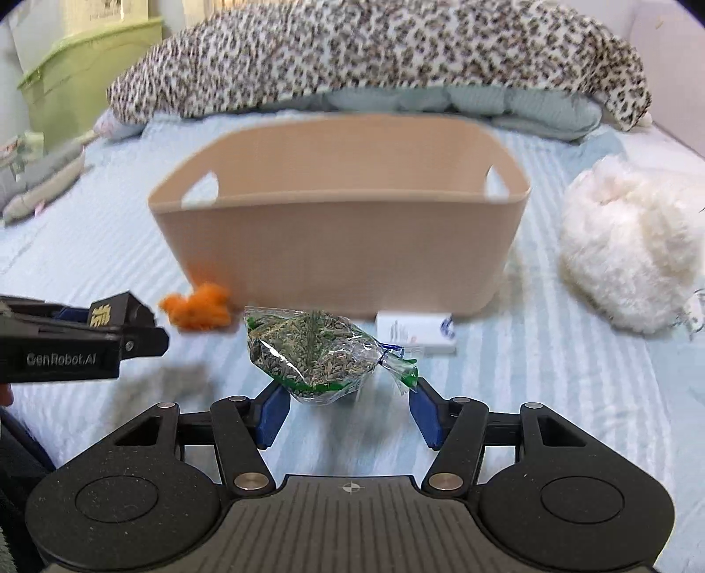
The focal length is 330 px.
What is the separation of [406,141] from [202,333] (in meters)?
0.281

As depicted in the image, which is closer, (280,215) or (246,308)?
(280,215)

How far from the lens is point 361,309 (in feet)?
0.823

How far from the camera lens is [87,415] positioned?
20.9 cm

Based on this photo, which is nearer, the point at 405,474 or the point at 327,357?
the point at 327,357

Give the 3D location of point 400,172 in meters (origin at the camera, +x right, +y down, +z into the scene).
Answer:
(0.054, -0.154, 0.346)

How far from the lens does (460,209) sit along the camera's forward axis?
0.174 meters

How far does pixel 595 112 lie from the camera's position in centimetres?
50.4

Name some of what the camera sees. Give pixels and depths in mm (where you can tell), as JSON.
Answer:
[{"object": "white box", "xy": [417, 331], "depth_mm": 238}, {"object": "white fluffy toy", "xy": [630, 256], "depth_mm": 205}, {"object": "green storage bin", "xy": [84, 75]}]

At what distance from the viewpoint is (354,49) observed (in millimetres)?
546

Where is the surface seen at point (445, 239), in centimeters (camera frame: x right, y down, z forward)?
(5.7, -4.2, 19.2)

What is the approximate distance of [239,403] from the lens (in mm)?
98

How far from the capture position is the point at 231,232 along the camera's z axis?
0.203 metres

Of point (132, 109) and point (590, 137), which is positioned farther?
point (132, 109)

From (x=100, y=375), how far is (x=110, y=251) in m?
0.349

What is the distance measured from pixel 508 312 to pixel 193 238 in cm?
25.6

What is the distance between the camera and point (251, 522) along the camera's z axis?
0.149 feet

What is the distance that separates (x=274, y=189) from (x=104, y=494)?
383 mm
